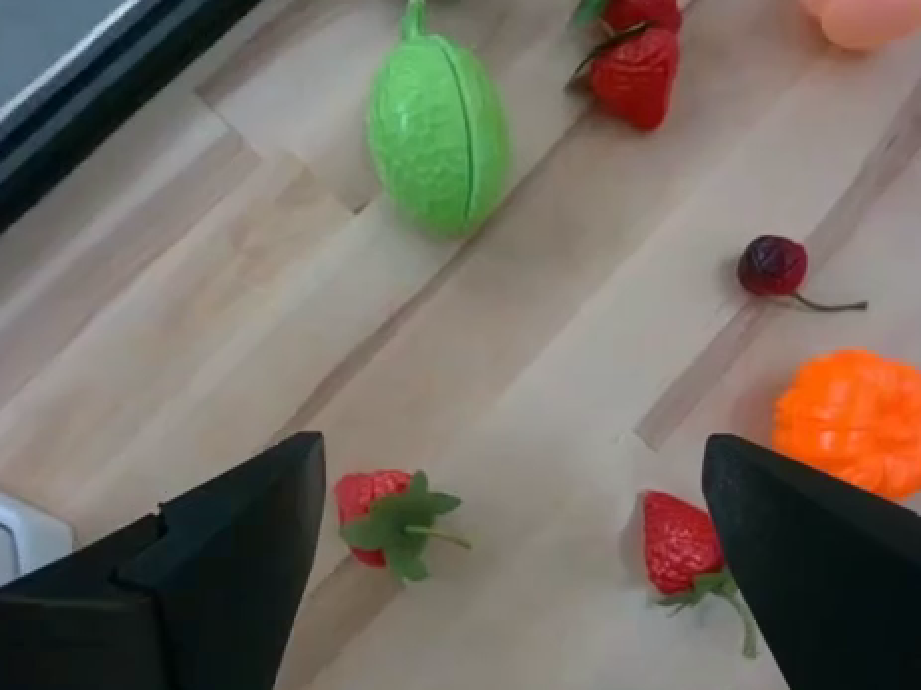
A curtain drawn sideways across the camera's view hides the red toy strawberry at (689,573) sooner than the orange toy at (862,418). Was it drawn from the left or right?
left
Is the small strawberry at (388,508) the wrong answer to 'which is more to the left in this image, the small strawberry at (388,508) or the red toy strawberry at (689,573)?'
no
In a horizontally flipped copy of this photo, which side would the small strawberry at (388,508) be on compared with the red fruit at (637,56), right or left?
right
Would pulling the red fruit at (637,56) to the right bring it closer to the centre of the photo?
no
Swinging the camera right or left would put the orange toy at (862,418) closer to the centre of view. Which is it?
right
